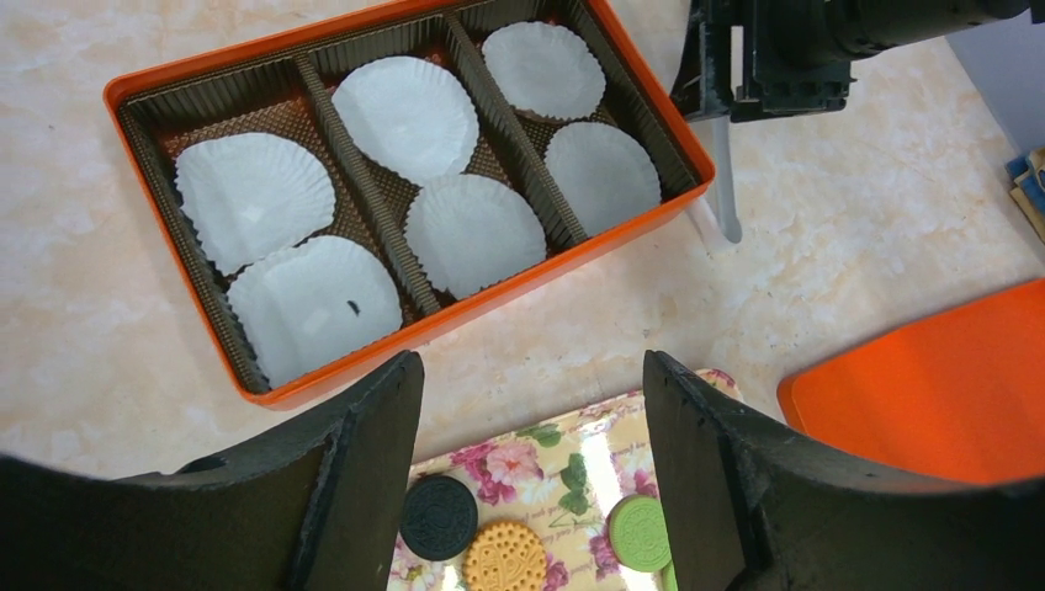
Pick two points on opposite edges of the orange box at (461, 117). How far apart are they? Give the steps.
Real size ≈ 33.3 cm
Edges: (178, 259), (627, 35)
Apparent size = √((627 - 178)² + (259 - 35)²) = 502 px
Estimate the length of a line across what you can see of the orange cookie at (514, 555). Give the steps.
Real size ≈ 4.6 cm
Edges: (466, 555), (545, 555)
Apparent size = 545 - 466 = 79 px
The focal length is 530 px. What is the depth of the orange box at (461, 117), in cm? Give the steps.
Depth = focal length × real size / apparent size = 530 × 33.3 / 502 = 35.2 cm
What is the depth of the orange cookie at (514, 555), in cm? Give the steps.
Depth = focal length × real size / apparent size = 530 × 4.6 / 79 = 30.9 cm
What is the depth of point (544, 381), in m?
0.354
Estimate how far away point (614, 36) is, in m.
0.394
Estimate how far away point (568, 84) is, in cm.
40.6
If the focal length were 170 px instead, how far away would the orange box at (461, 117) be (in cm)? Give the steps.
Depth = focal length × real size / apparent size = 170 × 33.3 / 502 = 11.3 cm
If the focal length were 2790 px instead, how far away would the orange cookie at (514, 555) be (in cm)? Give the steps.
Depth = focal length × real size / apparent size = 2790 × 4.6 / 79 = 162.5 cm
